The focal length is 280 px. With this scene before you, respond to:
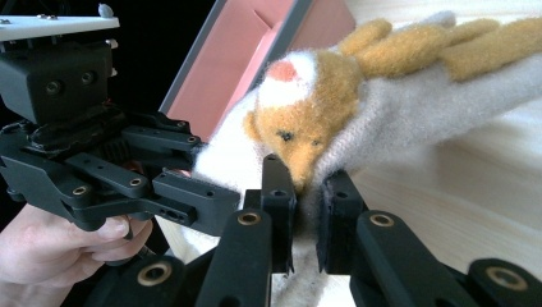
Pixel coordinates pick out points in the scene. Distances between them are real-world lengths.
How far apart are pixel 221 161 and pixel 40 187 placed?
3.55 inches

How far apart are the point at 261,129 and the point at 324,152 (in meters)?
0.024

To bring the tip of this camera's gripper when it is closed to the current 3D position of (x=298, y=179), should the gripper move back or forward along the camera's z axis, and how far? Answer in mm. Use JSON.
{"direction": "back", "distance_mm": 19}

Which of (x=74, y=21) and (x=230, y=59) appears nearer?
(x=74, y=21)

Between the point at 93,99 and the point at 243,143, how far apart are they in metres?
0.115

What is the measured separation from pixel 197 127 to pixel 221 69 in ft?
0.308

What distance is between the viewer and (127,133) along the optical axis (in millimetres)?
167

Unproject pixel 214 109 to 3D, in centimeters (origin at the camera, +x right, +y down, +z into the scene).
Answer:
(-8.7, -6.8, 43.0)

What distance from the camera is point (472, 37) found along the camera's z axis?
107 millimetres

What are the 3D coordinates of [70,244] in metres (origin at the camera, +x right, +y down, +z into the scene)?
(-0.114, 0.052, 0.158)

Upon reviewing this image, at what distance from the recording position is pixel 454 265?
0.172 meters

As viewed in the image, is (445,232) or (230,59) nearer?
(445,232)

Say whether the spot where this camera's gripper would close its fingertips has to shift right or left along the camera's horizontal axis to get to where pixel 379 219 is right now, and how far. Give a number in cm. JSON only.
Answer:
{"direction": "right", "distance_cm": 1.8}

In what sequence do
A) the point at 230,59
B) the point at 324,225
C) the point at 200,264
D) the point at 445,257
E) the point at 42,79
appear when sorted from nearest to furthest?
the point at 200,264 → the point at 324,225 → the point at 42,79 → the point at 445,257 → the point at 230,59

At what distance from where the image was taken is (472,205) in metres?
0.177

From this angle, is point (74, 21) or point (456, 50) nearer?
point (456, 50)

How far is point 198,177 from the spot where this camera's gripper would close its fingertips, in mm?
55

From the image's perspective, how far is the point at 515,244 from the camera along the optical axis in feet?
0.514

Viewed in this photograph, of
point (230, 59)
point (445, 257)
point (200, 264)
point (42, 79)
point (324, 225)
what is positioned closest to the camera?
point (200, 264)

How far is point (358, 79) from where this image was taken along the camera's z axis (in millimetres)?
93

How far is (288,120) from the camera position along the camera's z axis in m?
0.092

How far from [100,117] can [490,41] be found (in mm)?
196

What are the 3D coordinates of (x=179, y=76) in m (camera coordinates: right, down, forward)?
(-0.127, -0.108, 0.387)

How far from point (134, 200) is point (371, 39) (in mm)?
119

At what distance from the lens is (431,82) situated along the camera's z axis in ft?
0.322

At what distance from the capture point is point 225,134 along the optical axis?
127 mm

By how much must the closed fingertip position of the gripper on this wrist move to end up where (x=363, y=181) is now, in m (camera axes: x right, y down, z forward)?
(0.070, 0.017, 0.123)
